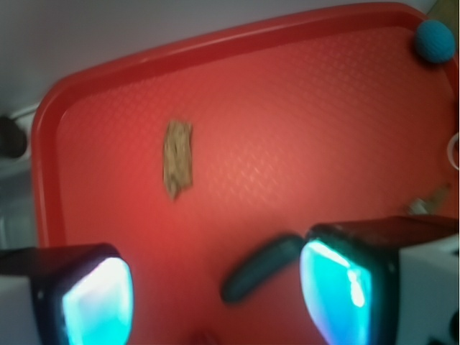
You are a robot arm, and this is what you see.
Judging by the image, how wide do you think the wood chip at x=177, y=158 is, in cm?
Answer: around 2.3 cm
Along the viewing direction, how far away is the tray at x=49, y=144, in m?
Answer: around 0.211 m
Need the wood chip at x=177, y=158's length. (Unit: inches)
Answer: around 2.5 in
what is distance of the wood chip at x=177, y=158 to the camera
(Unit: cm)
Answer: around 19.2 cm
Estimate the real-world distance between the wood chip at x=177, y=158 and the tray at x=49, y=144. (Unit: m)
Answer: around 0.125 m
